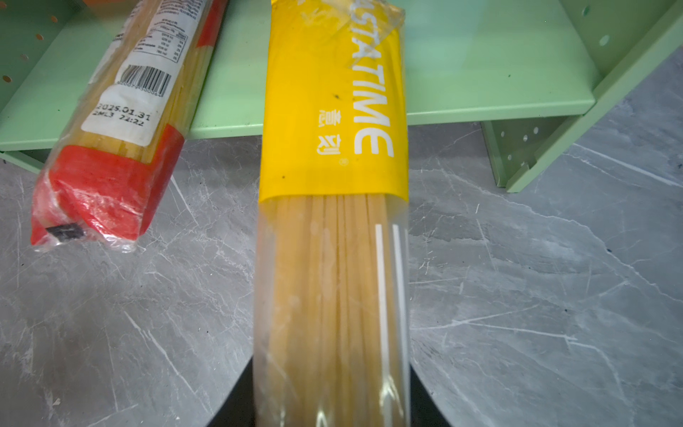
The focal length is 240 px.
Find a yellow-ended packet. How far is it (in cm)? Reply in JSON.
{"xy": [335, 128], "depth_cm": 10.7}
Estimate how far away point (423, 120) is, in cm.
16.8
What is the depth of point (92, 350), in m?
0.26
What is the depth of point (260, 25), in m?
0.23
